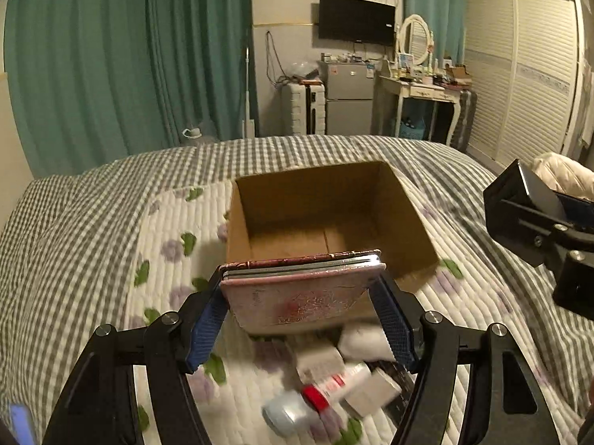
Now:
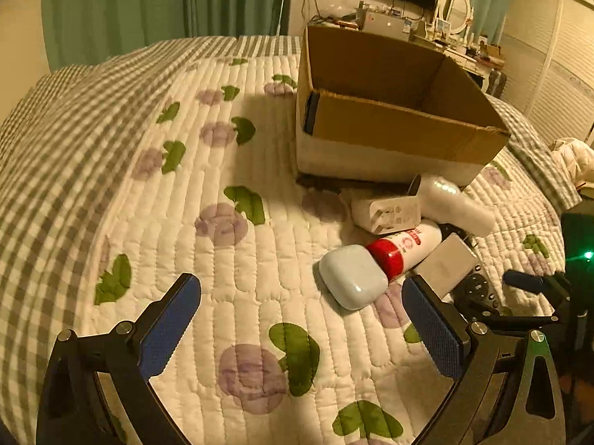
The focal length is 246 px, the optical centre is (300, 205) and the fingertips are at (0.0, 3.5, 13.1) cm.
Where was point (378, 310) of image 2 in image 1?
[312, 431]
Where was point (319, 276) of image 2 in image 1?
[266, 416]
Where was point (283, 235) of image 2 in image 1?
[239, 389]
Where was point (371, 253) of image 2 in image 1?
[303, 397]
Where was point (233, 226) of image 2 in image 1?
[204, 387]
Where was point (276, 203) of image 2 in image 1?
[233, 362]
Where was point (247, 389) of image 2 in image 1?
out of view
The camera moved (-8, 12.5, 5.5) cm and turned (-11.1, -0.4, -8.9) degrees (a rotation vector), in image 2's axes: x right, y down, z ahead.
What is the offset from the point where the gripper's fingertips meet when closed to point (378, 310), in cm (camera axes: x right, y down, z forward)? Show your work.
In image 1: (312, 431)
Lens distortion: too large to triangulate
Depth: about 17.1 cm
Right of the camera: about 6.0 cm
Down from the camera: about 8.1 cm
From the fingertips = (right, down, depth) - fingertips = (6.0, 8.1, 17.1) - (0.0, 3.5, 13.1) = (6.0, 4.6, 4.0) cm
Between the fingers? no
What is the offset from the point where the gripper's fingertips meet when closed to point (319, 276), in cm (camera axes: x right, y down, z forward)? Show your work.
In image 1: (266, 416)
Lens distortion: too large to triangulate
Depth: about 17.6 cm
Right of the camera = (x - centre x) * depth / focal length = (319 - 300) * 17.6 / 246 = 1.4 cm
Down from the camera = (y - centre y) * depth / focal length = (276 - 205) * 17.6 / 246 = 5.1 cm
From the fingertips = (right, down, depth) - fingertips = (1.4, 5.1, 17.6) - (0.0, 3.5, 13.1) = (1.4, 1.6, 4.5) cm
Between the fingers? no
